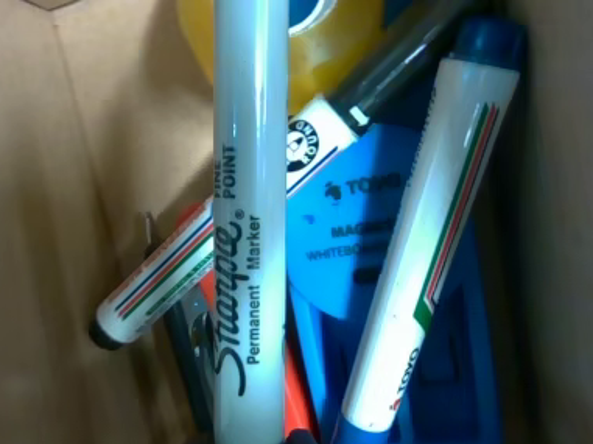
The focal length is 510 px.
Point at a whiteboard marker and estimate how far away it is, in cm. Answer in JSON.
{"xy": [481, 64], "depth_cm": 9.8}
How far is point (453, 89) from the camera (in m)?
0.10
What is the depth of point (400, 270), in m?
0.12
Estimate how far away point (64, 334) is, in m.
0.16
